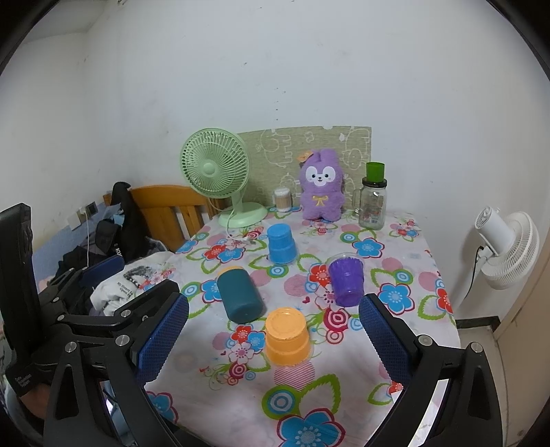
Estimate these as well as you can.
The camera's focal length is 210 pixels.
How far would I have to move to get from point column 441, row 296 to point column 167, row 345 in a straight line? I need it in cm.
about 45.9 cm
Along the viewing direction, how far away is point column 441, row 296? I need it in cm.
about 31.3 cm
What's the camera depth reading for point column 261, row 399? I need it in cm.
about 22.7 cm
